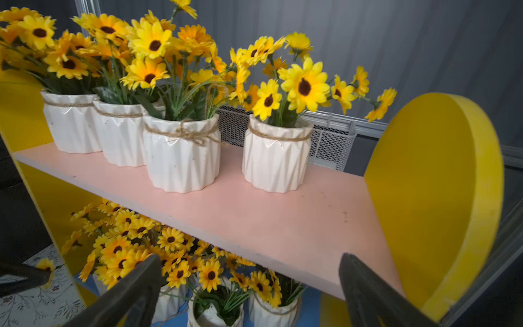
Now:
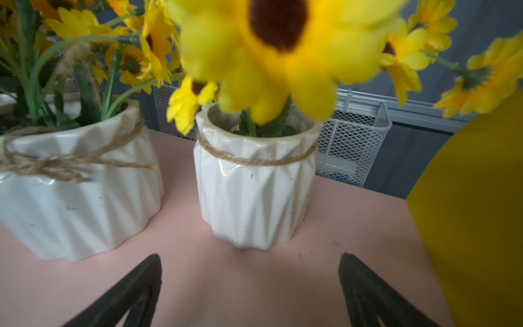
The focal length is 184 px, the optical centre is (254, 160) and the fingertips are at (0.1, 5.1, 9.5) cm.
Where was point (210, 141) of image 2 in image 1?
[260, 130]
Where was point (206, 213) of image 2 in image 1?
[250, 173]
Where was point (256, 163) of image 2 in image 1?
[283, 139]
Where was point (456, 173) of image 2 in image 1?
[382, 154]
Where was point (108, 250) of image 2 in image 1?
[198, 189]
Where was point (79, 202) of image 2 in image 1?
[197, 156]
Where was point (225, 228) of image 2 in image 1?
[262, 179]
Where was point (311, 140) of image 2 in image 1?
[308, 131]
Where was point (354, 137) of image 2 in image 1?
[333, 142]
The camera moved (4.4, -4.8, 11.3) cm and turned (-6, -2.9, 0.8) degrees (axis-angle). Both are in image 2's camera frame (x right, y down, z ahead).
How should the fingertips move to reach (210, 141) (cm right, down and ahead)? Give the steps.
Same point in image 1: (260, 130)
Lens distortion: small
Corrected for the turn = (260, 130) rotated by (6, 2.9, -0.8) degrees = (269, 110)
Shift in x = 269 - 210 = 59 px
Pixels from centre = 269 - 254 = 15 px
Depth = (focal length · move right - pixels from centre · move ahead) / shift = (184 · 4.4 - 15 · 11.3) / 59 = (809.6 - 169.5) / 59 = 640.1 / 59 = 10.8 cm
Right of the camera = (x - centre x) · depth / focal length = (210 - 254) · 10.8 / 184 = -2.6 cm
Down from the camera = (y - centre y) · depth / focal length = (141 - 160) · 10.8 / 184 = -1.1 cm
Offset = (right, down, depth) - fingertips = (-2.6, -1.1, 10.8) - (0.1, 5.1, 9.5) = (-2.7, -6.2, 1.3) cm
Between the fingers? no
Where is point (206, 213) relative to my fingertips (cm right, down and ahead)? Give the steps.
Same point in image 1: (250, 173)
Lens distortion: small
Corrected for the turn = (250, 173) rotated by (6, 2.9, -0.8) degrees = (259, 154)
Shift in y = 154 - 213 = -59 px
Pixels from centre = 154 - 160 = -6 px
Depth = (focal length · move down - pixels from centre · move ahead) / shift = (184 · (-4.8) - (-6) · 11.3) / (-59) = (-883.2 - (-67.8)) / (-59) = -815.4 / (-59) = 13.8 cm
Right of the camera ≈ -3.6 cm
Down from the camera ≈ 3.7 cm
Offset = (right, down, depth) - fingertips = (-3.6, 3.7, 13.8) - (0.1, 5.1, 9.5) = (-3.7, -1.4, 4.3) cm
Between the fingers? no
